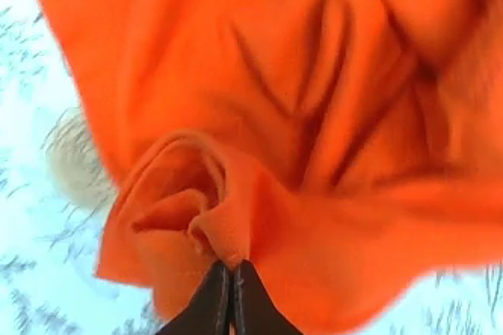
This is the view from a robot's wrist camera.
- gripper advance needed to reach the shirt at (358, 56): 5.9cm.
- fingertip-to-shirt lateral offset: 3.6cm right.
